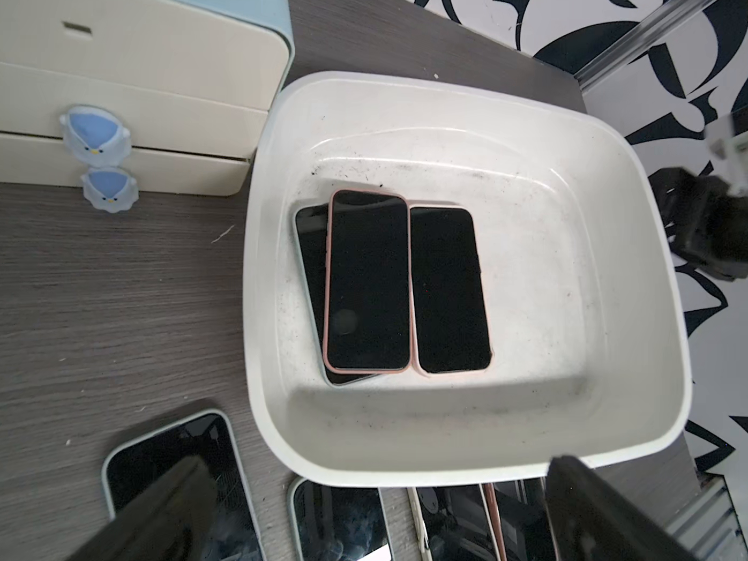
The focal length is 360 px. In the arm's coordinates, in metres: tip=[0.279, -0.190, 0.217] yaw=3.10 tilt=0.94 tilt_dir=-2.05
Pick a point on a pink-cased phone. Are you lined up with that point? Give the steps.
Pink-cased phone: at (368, 282)
Spot straight below the gripper: (233, 442)
Offset right in the picture ≈ 0.092 m
Offset up in the picture ≈ 0.119 m
Picture right, in the arm's axes = (cos(yaw), sin(yaw)) = (cos(3.10), sin(3.10)) = (-0.999, 0.042)
Picture up, in the arm's axes = (-sin(yaw), cos(yaw)) = (-0.042, -0.999)
Move = offset right * picture right + offset up * picture up = 0.092 * (-0.999, 0.042) + 0.119 * (-0.042, -0.999) = (-0.097, -0.115) m
New position = tip + move = (0.279, -0.190) + (-0.097, -0.115) = (0.182, -0.305) m
Length of the move = sqrt((-0.097)^2 + (-0.115)^2) = 0.150 m
Lined up (within 0.02 m)? 0.150 >= 0.02, so no
